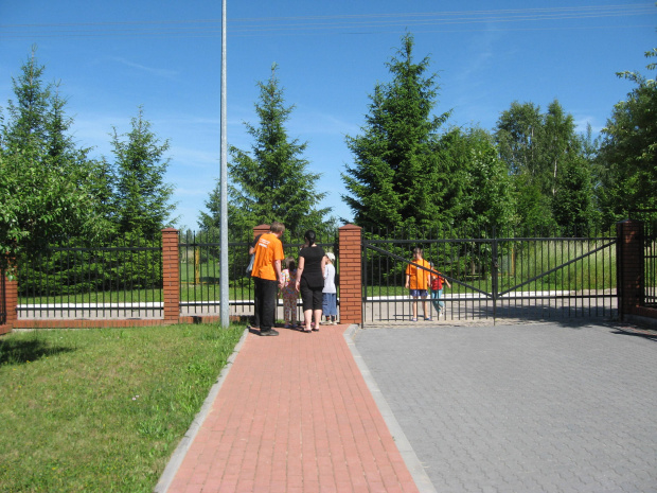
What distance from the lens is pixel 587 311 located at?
14773 millimetres

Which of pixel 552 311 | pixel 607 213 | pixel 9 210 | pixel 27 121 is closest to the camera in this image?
pixel 9 210

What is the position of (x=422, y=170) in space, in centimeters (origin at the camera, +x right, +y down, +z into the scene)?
(431, -351, 2539)

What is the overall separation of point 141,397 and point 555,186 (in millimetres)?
47147

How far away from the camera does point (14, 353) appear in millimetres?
8773

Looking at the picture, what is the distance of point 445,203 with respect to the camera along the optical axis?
27.1 metres

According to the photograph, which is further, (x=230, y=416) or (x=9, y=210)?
(x=9, y=210)

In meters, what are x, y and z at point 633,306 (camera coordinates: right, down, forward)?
(6.52, 1.29, 11.83)

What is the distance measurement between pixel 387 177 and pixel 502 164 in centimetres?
733

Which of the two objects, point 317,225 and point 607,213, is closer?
point 317,225

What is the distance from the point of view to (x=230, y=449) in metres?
4.64

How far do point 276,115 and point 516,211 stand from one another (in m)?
15.4

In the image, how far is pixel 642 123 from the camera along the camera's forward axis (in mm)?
13336

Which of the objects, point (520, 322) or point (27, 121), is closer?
point (520, 322)

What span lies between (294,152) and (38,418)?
2224cm

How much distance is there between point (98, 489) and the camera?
3.88 metres

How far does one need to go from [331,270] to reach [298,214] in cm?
1548

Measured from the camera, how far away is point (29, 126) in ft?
79.2

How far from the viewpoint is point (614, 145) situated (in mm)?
16531

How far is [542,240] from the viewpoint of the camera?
459 inches

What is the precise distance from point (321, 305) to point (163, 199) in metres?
17.5

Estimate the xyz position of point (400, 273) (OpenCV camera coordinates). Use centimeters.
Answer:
(318, 118, 2461)

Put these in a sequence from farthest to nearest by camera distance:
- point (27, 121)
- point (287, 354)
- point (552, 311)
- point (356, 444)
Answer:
point (27, 121)
point (552, 311)
point (287, 354)
point (356, 444)
